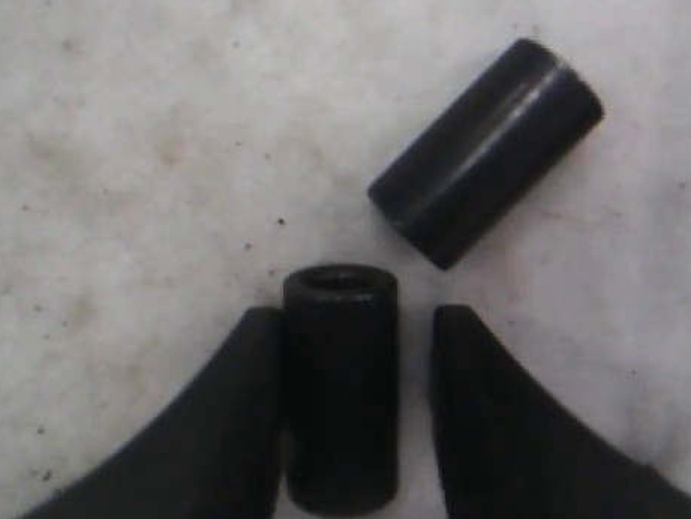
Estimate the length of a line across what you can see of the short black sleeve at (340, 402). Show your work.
Physical size ≈ 3.7 cm
Opposite edges: (340, 264), (340, 516)
Size in pixels = 516 − 264 = 252 px
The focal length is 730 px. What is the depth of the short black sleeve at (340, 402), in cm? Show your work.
Depth = focal length × physical size ÷ size in pixels = 730 × 3.7 ÷ 252 = 10.7 cm
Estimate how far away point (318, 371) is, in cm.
10.5
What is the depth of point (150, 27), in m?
0.12
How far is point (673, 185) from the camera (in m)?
0.13
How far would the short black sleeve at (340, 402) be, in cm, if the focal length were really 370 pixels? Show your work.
Depth = focal length × physical size ÷ size in pixels = 370 × 3.7 ÷ 252 = 5.4 cm
